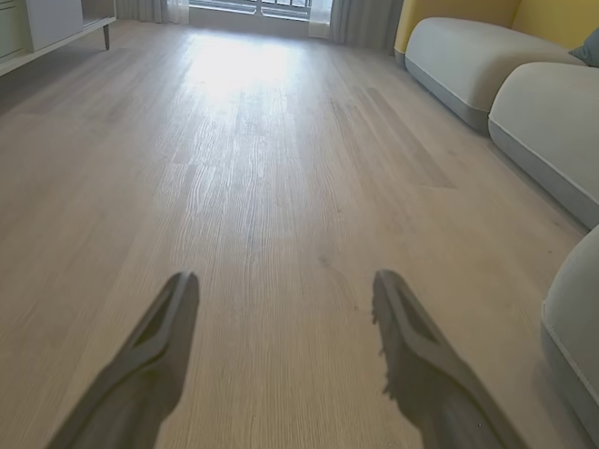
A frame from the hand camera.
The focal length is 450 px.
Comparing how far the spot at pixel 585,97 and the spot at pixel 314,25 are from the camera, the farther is the spot at pixel 314,25.
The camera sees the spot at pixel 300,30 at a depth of 344 cm.
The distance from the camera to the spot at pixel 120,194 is 112 cm.
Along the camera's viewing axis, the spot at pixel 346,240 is 105 cm out.
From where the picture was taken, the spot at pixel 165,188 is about 116 cm away.
